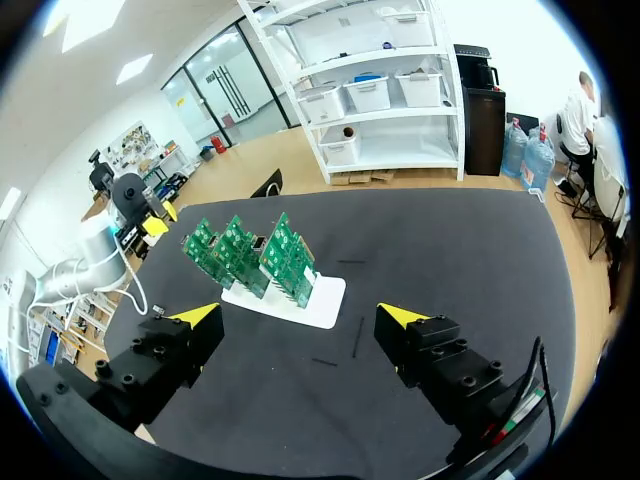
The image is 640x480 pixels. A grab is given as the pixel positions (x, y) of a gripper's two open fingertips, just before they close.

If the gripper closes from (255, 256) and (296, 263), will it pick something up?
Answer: Yes

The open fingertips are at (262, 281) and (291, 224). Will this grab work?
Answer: Yes

